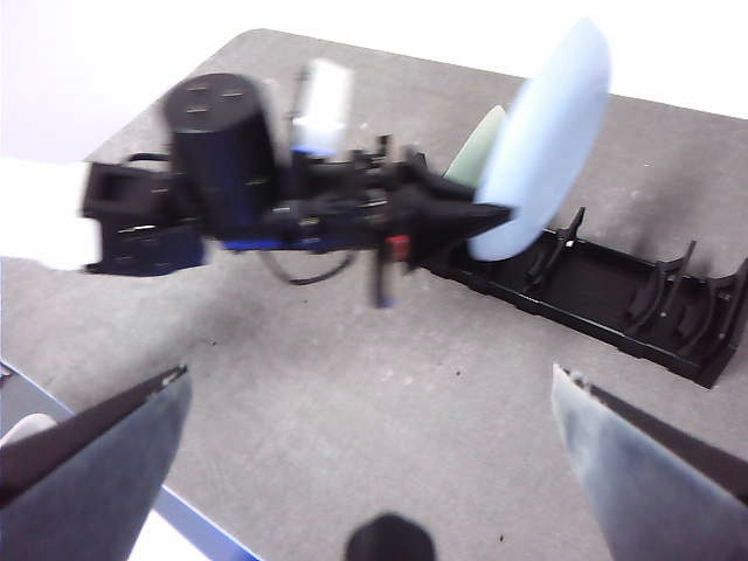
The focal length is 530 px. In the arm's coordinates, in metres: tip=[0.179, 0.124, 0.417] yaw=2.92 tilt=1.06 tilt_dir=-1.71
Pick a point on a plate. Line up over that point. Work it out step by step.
Plate: pixel (544, 146)
Going straight down, the gripper lands: below the image
Offset right in the image ≈ 0.098 m
Offset up in the image ≈ 0.240 m
Image right, in the arm's axes = (cos(yaw), sin(yaw)) = (cos(2.92), sin(2.92)) = (-0.976, 0.220)
Image up, in the arm's axes = (-sin(yaw), cos(yaw)) = (-0.220, -0.976)
Move = offset right × image right + offset up × image up = 0.098 × (-0.976, 0.220) + 0.240 × (-0.220, -0.976) = (-0.148, -0.213) m
Goal = tip + move = (0.179, 0.124) + (-0.148, -0.213) = (0.031, -0.089) m
Length of the move = √((-0.148)² + (-0.213)²) = 0.259 m
Lined up before the move (within 0.02 m)? 0.259 ≥ 0.02, so no
